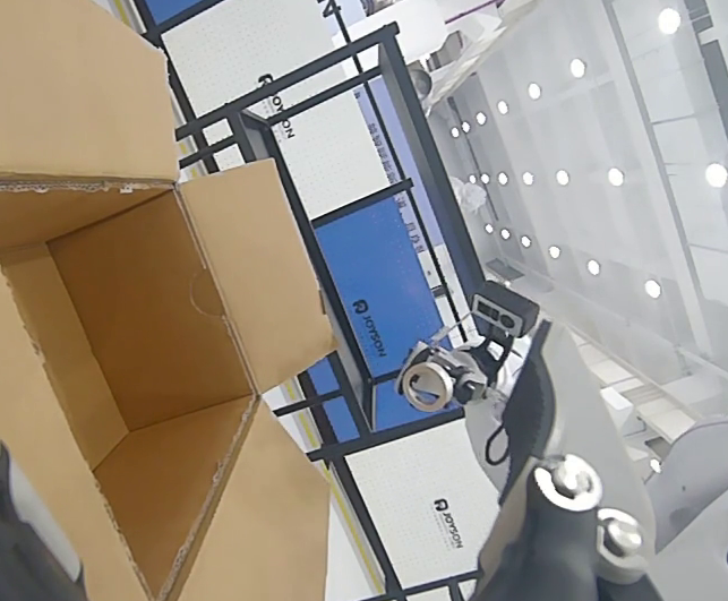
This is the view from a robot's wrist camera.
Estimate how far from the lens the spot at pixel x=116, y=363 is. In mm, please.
approximately 533 millimeters
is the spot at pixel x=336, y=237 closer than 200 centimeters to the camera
no
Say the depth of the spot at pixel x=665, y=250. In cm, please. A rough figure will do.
approximately 598 centimeters
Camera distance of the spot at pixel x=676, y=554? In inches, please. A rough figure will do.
approximately 21 inches
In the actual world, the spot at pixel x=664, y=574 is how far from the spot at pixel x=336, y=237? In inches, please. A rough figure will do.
approximately 112 inches
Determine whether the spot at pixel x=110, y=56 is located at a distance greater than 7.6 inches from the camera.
yes
